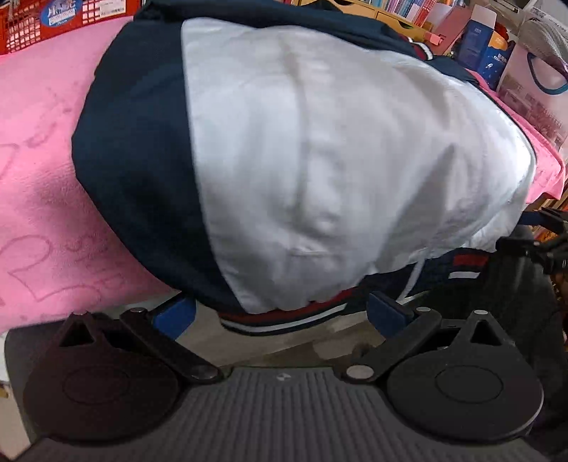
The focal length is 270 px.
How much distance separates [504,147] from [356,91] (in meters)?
0.165

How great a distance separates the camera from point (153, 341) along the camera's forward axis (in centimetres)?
7.0

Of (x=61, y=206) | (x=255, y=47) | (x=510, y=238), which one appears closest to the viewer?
(x=61, y=206)

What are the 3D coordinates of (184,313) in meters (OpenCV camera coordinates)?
(-0.047, 0.039, 0.116)

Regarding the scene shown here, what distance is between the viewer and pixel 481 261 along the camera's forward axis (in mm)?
249

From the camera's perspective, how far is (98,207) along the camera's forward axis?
70 mm

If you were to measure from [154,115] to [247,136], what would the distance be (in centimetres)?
3.1

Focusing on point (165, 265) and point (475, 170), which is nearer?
point (165, 265)

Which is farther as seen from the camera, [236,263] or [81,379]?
[236,263]

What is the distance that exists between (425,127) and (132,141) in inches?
4.55

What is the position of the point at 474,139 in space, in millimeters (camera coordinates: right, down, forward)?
(123, -59, 133)

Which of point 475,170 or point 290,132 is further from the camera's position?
point 475,170

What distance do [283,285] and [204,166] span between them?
0.061 m

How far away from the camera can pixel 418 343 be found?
0.231 feet

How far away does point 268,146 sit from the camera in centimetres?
8.1

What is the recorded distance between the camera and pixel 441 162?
11.1cm

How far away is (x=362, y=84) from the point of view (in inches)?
3.81

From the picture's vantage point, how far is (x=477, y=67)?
0.473m

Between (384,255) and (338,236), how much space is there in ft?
0.233

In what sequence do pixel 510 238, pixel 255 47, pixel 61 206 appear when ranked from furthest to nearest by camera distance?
pixel 510 238 > pixel 255 47 > pixel 61 206

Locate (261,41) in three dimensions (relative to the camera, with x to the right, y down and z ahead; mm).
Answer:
(-10, -86, 99)

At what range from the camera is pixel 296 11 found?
0.198 meters

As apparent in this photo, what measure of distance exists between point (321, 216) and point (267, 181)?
0.078ft
